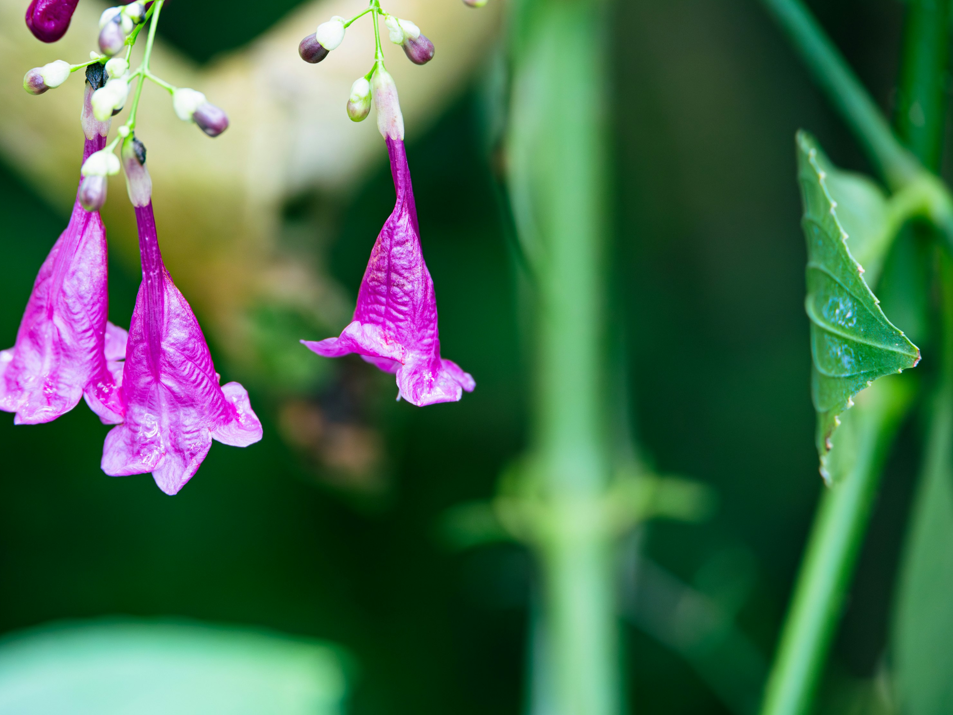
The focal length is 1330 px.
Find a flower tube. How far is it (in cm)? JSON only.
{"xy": [169, 372], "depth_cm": 13.8}
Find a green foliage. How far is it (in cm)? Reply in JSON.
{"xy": [840, 303], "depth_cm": 12.9}
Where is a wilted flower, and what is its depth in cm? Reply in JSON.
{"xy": [399, 288], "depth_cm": 14.0}
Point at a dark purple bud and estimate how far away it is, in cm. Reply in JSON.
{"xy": [57, 1], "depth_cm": 13.4}
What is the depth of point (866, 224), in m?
0.154
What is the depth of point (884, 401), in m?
0.171
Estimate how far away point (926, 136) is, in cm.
15.8
